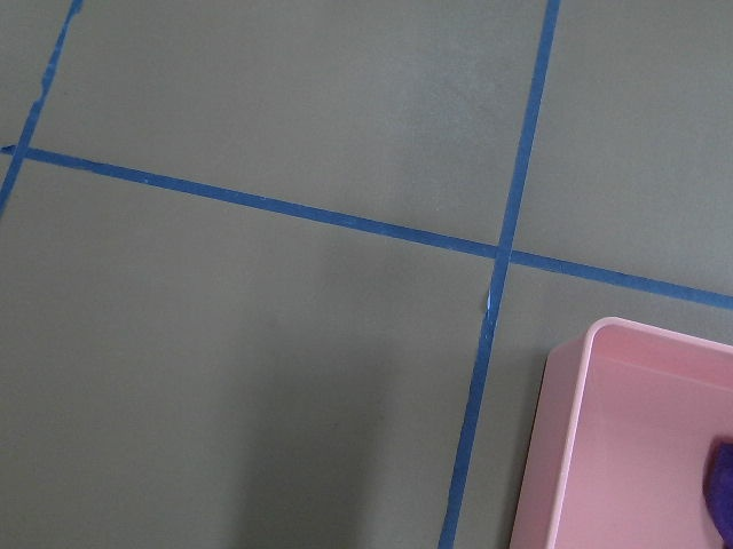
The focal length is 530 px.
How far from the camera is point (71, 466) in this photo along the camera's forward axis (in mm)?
385

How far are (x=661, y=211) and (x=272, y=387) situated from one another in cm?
32.2

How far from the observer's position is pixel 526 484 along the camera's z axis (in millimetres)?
354

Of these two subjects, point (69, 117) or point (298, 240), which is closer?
point (298, 240)

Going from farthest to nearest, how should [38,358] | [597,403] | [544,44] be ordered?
[544,44]
[38,358]
[597,403]

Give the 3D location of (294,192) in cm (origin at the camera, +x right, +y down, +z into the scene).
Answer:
(-5.8, -6.3, 41.8)

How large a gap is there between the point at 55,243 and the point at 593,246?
418 mm

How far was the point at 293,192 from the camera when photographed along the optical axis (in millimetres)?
418

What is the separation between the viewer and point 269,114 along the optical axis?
16.99 inches

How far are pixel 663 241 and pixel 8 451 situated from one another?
512 millimetres

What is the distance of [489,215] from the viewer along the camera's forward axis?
407mm

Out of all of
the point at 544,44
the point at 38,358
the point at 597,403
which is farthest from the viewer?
the point at 544,44

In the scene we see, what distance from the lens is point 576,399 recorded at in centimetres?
28.4

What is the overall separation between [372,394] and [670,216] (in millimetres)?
261

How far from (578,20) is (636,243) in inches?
7.53

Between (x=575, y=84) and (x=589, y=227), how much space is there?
11.9cm

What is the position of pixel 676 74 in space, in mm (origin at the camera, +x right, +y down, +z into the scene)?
(246, -158, 422)

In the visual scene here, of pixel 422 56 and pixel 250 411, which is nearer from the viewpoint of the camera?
pixel 250 411

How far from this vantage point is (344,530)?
36.9 cm

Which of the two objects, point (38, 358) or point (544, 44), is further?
point (544, 44)

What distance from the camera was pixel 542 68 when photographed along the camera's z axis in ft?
1.403

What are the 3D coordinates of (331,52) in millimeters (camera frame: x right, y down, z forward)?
(-30, -183, 439)

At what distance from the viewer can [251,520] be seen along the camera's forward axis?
372 mm
